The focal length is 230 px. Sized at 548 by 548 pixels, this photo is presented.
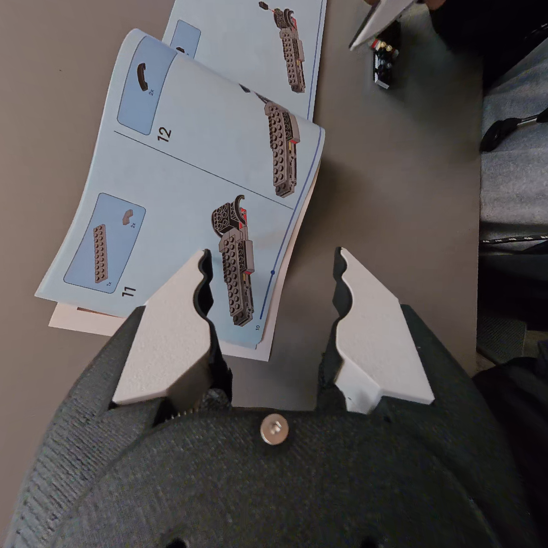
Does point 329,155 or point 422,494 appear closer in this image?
point 422,494

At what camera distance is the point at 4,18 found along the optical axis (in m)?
0.139

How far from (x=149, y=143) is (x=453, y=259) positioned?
0.285m

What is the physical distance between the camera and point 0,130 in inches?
5.09

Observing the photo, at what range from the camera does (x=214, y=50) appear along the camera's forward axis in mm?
183

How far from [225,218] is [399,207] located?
0.569 feet

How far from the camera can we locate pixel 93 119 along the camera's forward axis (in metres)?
0.146

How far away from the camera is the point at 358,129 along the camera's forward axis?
0.225 metres

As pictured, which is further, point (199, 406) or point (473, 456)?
point (199, 406)

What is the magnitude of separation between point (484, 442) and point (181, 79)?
0.195 meters

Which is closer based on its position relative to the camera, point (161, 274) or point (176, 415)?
point (176, 415)

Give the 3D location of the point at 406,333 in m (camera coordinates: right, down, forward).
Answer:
(0.045, 0.020, 0.078)

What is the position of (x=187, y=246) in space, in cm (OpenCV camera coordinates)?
(-5.7, -1.8, 15.0)

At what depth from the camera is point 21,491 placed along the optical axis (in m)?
0.108

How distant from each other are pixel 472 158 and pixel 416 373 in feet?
1.118

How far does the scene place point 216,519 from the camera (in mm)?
39

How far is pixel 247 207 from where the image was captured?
155 millimetres
